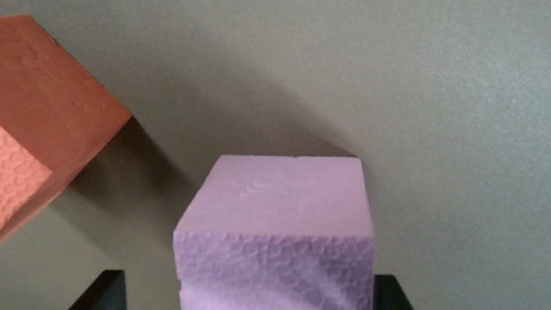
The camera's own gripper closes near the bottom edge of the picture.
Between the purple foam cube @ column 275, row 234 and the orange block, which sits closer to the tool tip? The purple foam cube
